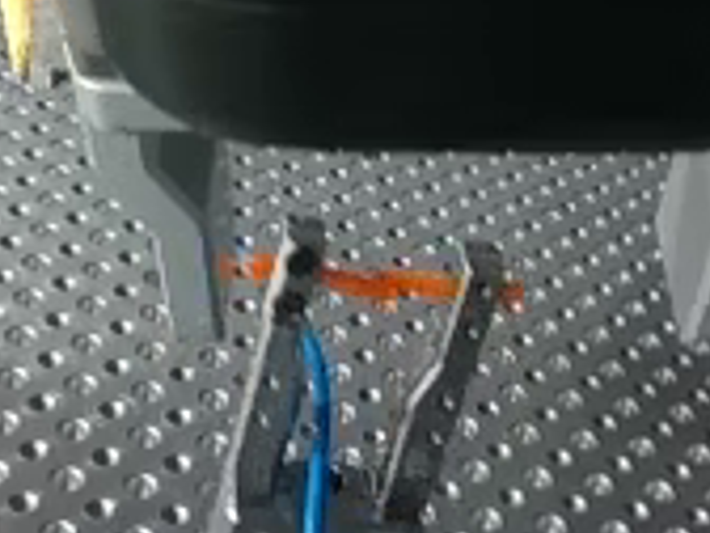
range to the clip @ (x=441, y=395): 0.183m
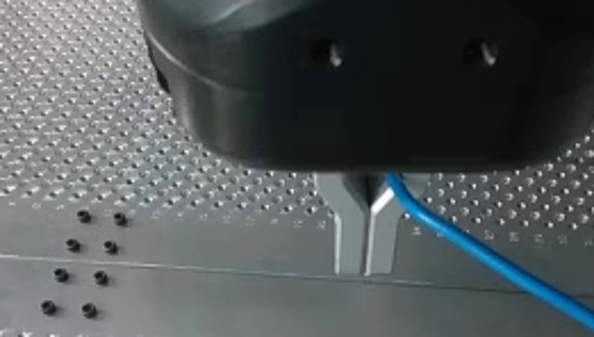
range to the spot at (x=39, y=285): 0.530m
